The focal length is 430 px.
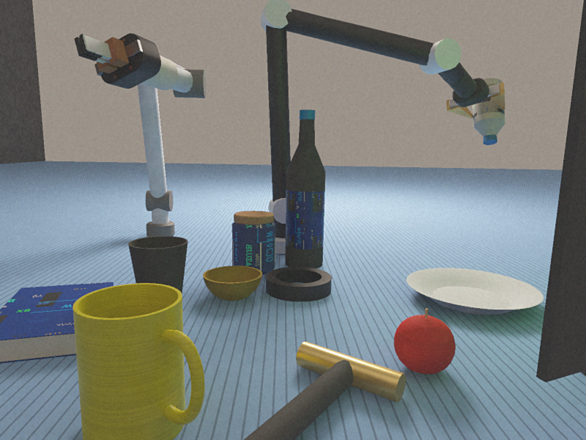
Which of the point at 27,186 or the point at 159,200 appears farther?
the point at 27,186

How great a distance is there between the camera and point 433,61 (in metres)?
0.796

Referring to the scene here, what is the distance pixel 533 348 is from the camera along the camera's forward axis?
1.680 ft

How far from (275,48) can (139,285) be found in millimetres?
637

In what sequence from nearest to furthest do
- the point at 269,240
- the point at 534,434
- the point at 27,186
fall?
1. the point at 534,434
2. the point at 269,240
3. the point at 27,186

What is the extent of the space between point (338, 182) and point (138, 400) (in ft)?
8.220

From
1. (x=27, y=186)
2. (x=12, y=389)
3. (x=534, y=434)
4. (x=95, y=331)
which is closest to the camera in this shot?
(x=95, y=331)

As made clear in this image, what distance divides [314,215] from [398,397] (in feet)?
1.475

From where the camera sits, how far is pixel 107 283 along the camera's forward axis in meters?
0.638

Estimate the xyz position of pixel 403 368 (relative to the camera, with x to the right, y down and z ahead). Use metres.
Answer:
(0.120, 0.160, 0.461)

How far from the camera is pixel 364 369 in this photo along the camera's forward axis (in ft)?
1.348

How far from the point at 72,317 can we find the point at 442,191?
2.171 m

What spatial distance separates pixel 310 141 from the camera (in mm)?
803

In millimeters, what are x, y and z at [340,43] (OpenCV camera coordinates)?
(94, -350, 847)

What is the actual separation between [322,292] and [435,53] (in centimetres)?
48.5

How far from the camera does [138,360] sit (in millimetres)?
312

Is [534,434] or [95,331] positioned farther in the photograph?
[534,434]

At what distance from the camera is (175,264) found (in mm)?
601

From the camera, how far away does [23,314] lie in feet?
1.697

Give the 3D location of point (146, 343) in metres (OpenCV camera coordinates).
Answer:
(-0.108, 0.091, 0.314)

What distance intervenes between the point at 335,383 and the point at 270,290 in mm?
295

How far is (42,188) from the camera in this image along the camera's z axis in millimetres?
2118
